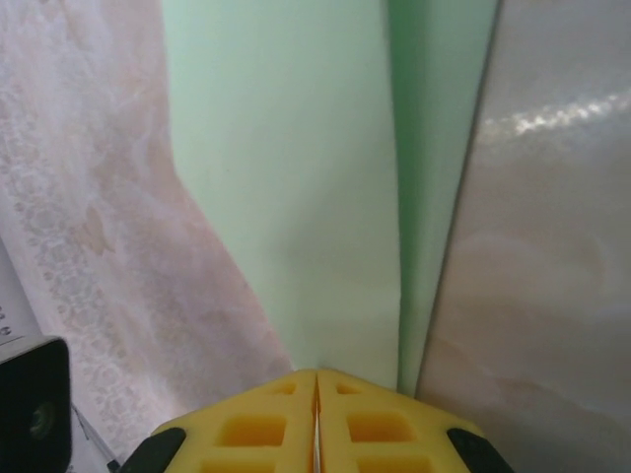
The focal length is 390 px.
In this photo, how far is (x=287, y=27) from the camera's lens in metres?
0.072

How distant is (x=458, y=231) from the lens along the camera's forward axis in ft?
0.202

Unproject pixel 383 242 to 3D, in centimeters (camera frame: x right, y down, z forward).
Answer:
(1.3, 0.0, 7.3)

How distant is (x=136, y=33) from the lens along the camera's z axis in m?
0.111

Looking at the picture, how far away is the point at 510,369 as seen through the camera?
0.207 ft

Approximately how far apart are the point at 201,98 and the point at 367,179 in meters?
0.052

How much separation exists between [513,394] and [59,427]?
0.361 feet

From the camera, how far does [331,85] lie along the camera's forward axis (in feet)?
0.229

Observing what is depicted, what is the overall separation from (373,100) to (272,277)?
0.054 metres

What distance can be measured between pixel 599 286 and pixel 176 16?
0.339 ft

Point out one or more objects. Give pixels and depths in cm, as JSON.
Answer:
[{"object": "paper", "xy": [296, 178], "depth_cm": 8.4}]

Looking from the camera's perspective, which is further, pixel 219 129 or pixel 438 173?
pixel 219 129

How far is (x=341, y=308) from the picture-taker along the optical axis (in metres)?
0.086

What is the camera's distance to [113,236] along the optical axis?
0.604ft

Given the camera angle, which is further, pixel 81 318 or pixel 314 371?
pixel 81 318

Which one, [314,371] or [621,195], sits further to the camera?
[314,371]

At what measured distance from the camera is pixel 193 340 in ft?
0.509

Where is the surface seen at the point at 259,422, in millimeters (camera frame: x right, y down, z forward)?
(-10, 33, 70)
